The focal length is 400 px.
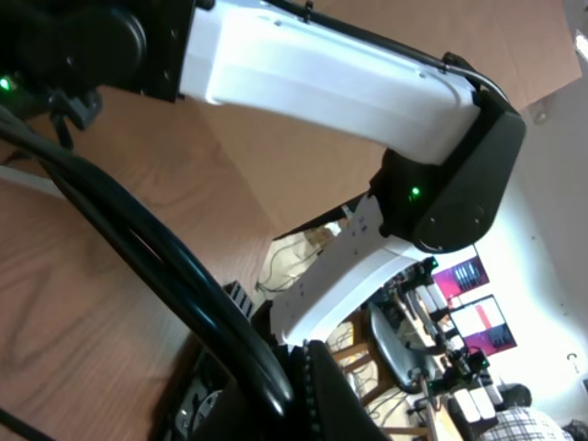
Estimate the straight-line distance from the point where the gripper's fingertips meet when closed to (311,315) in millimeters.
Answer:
317

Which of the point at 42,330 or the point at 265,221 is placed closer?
the point at 42,330

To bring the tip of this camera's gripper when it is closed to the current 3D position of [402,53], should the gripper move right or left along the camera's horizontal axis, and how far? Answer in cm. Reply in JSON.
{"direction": "right", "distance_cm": 7.0}

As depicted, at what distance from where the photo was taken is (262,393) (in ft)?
0.218

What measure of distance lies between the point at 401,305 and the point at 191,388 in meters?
2.226

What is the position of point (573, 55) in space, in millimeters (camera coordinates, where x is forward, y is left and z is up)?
(842, -593, 350)

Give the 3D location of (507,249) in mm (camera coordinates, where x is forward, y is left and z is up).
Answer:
(3950, -2119, -285)

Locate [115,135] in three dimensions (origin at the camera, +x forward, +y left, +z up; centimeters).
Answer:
(60.4, 27.3, 13.0)

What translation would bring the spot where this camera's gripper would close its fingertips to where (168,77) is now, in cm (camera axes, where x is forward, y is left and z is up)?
(11.3, 6.4, 10.9)

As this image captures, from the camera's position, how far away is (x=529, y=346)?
13.858 ft

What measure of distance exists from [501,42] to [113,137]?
79.5cm

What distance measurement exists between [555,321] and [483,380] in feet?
9.973

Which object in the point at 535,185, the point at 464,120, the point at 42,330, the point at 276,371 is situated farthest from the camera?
the point at 535,185

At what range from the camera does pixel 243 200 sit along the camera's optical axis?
0.944 meters

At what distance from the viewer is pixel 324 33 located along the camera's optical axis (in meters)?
0.224

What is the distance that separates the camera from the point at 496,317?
402.3cm

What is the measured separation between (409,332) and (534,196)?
2256 mm

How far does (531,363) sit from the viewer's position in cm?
427.2

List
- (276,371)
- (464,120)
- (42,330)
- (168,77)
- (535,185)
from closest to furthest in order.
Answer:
(276,371)
(168,77)
(464,120)
(42,330)
(535,185)

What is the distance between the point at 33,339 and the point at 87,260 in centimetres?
11.4

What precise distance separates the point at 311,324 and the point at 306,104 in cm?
24.9

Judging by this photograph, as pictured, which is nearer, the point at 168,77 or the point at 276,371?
the point at 276,371

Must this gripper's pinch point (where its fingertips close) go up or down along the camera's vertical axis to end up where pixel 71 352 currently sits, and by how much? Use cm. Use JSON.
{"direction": "down", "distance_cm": 9.4}

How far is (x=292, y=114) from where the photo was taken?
24.4 cm

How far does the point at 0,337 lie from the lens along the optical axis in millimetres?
331

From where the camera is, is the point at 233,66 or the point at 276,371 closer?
the point at 276,371

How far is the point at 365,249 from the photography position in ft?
1.138
